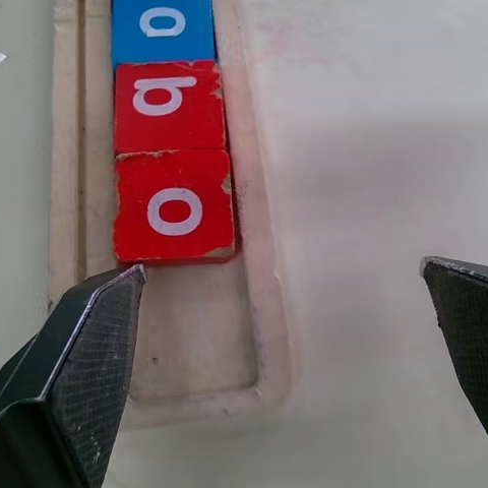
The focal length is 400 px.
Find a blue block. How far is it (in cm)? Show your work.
Location: (155, 31)
Endpoints: (112, 34), (212, 34)
Apparent span = 212 − 112 = 100 px
Real span ≈ 3.2 cm
Depth = focal length × real span ÷ apparent span = 400 × 3.2 ÷ 100 = 12.8 cm
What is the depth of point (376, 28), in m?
0.146
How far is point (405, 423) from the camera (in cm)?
10.5
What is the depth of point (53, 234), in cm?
11.2
